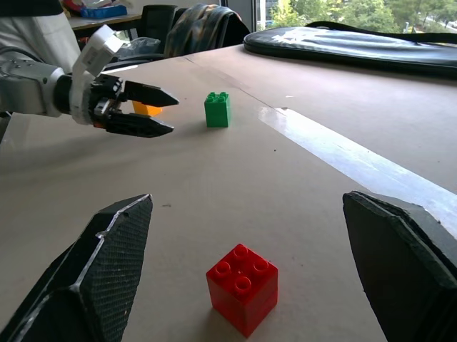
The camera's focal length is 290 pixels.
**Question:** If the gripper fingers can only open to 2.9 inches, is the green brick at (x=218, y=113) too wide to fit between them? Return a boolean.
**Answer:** false

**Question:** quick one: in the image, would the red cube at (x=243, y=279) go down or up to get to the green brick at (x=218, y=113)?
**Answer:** up

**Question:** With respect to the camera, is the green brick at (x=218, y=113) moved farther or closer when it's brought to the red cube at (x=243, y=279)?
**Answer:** closer

